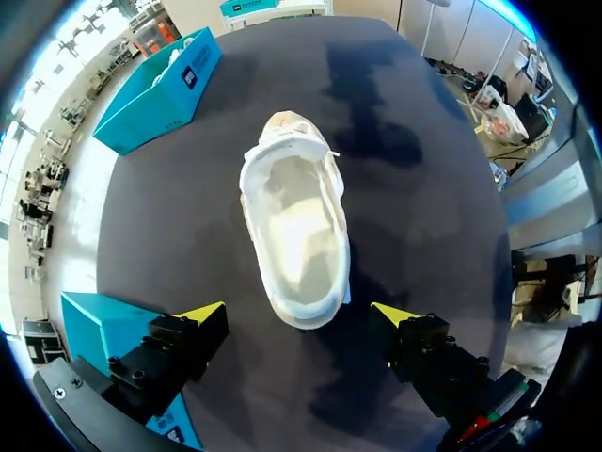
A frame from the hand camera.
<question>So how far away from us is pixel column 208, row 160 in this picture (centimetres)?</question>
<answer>32.3 centimetres</answer>
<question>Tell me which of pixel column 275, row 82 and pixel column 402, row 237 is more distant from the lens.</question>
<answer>Pixel column 275, row 82</answer>
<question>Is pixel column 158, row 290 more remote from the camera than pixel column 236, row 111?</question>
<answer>No</answer>
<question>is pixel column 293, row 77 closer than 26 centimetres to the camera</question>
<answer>No</answer>
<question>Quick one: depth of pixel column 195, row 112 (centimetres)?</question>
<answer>36.7 centimetres</answer>
